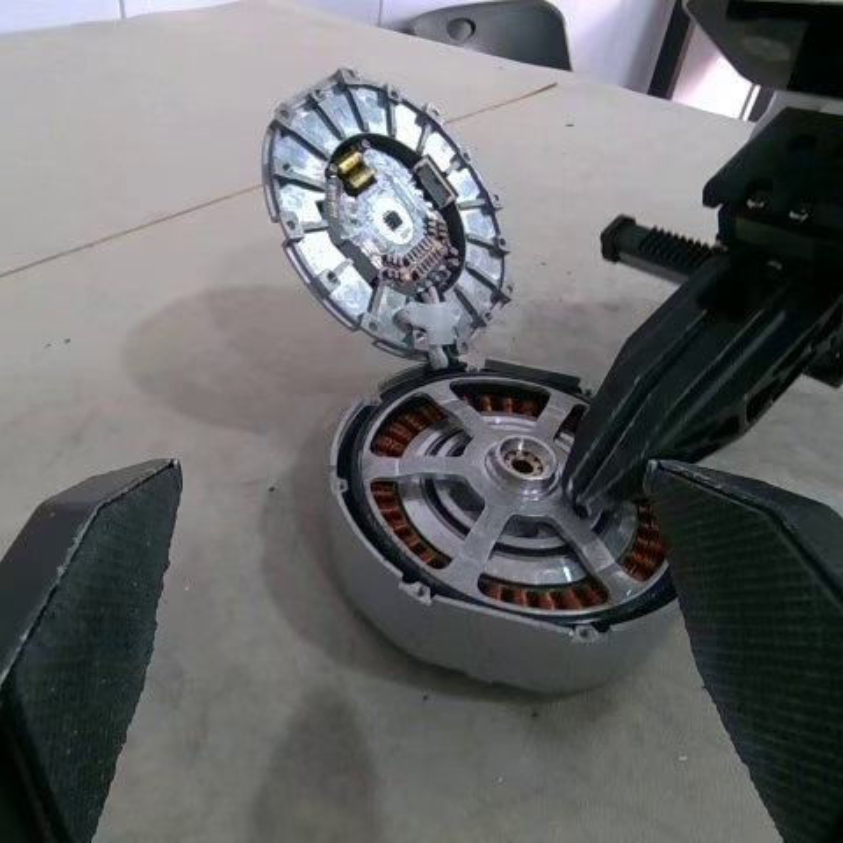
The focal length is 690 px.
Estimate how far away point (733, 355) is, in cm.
15.2
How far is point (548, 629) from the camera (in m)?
0.139
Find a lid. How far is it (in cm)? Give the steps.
Location: (383, 209)
Endpoints: (306, 92), (469, 346)
Span in pixels = √((469 − 306)² + (346 − 92)²) = 302 px
Actual span ≈ 8.5 cm
Depth = focal length × actual span / span in pixels = 690 × 8.5 / 302 = 19.4 cm
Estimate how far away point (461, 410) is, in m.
0.189
